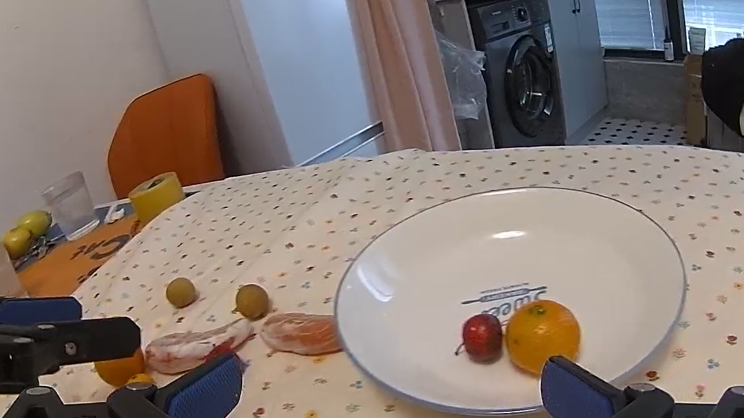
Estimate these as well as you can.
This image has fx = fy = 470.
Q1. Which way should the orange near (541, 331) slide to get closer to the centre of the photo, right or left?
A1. left

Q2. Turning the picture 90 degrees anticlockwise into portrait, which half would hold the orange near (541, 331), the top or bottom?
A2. top

